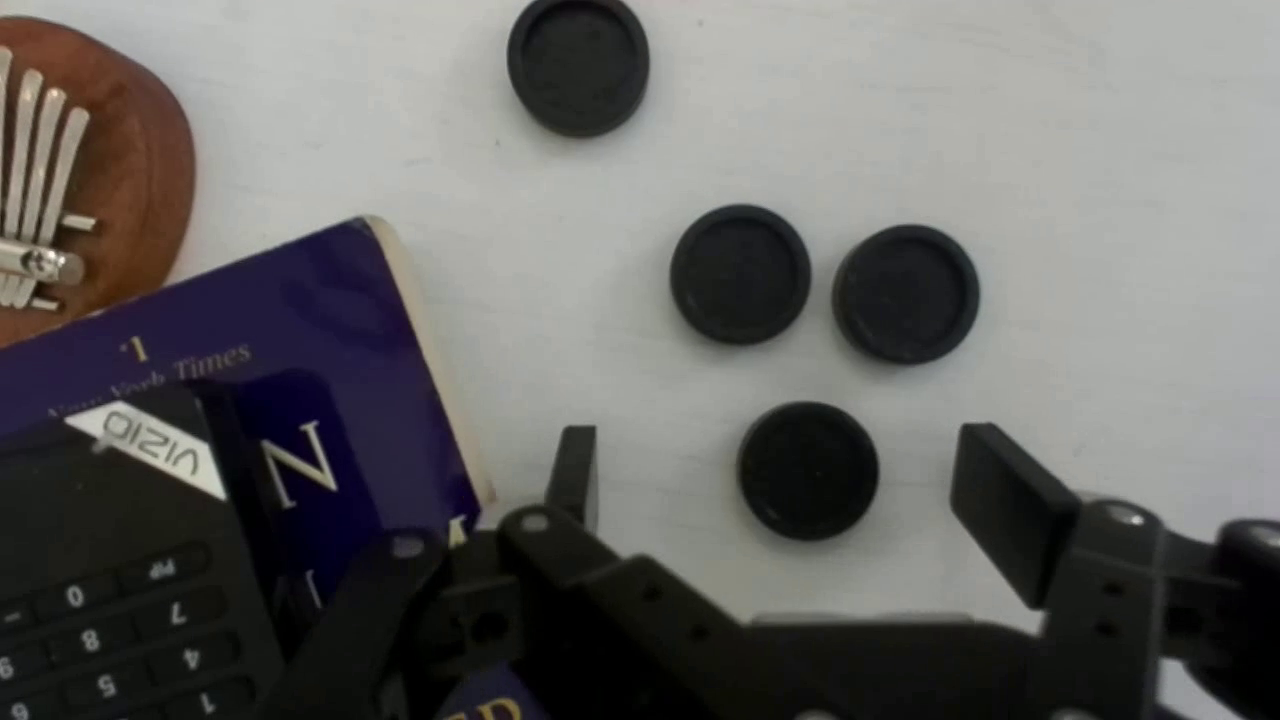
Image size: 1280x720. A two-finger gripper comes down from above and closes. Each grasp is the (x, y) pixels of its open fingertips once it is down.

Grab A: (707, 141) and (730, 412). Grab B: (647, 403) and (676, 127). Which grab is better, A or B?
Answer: A

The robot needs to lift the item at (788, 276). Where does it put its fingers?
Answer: [[672, 381], [809, 175]]

